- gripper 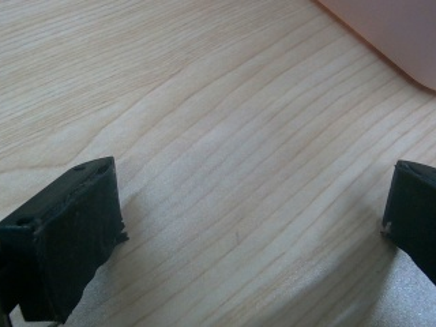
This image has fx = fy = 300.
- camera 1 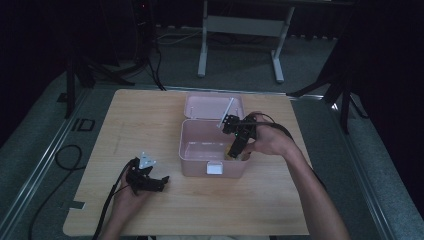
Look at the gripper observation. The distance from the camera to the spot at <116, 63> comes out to 15cm.
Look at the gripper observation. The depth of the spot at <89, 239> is 8cm.
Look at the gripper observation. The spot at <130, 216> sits 13cm from the camera.
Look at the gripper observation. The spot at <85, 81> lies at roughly 15cm from the camera.
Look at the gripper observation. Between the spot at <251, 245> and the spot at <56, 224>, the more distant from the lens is the spot at <251, 245>.
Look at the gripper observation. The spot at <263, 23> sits 16cm from the camera.
